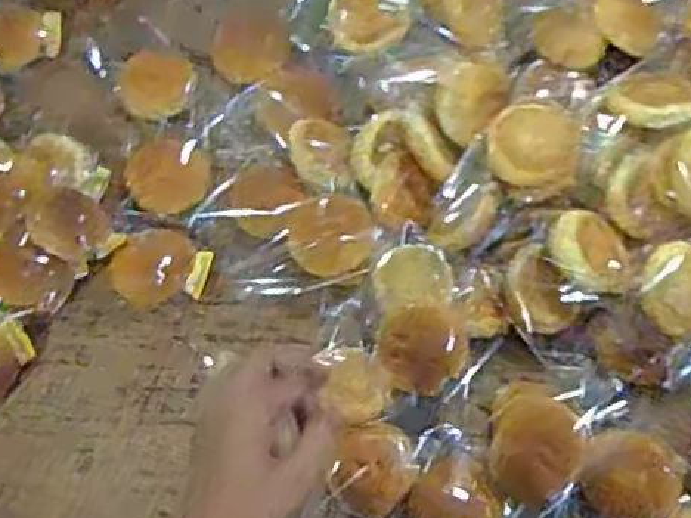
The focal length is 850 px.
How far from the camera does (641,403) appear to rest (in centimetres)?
87.0

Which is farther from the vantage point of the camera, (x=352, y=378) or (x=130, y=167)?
(x=130, y=167)

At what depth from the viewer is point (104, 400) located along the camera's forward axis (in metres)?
0.907

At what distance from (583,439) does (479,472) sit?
11.0 centimetres

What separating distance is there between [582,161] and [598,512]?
35.8cm

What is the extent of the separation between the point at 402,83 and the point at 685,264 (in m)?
0.376

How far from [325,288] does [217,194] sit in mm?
183

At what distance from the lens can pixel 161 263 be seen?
933 millimetres

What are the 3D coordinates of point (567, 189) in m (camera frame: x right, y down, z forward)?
(0.230, -0.072, 0.906)

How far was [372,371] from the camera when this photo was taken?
2.807 ft

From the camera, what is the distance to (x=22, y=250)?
2.930ft

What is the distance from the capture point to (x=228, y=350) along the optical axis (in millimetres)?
929

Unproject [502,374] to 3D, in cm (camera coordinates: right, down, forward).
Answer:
(16.6, 12.3, 90.8)

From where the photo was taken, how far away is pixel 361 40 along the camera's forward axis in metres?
1.027

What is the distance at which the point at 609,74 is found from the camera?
3.435 feet

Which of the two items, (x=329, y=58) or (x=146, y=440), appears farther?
(x=329, y=58)

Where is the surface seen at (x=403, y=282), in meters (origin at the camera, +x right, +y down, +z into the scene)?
(0.060, 0.025, 0.891)

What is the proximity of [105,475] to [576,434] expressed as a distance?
1.610 feet

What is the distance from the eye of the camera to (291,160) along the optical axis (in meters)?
0.988

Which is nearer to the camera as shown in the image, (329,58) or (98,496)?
(98,496)

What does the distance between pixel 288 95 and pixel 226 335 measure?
0.301 m
